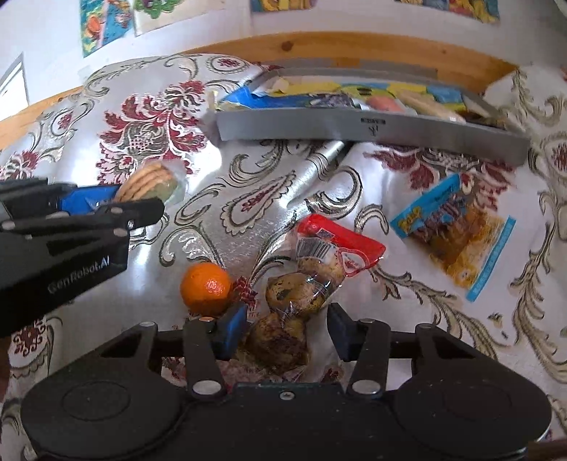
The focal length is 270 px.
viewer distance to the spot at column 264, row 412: 5 centimeters.
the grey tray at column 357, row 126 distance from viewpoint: 25 centimeters.
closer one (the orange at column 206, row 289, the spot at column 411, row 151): The orange at column 206, row 289.
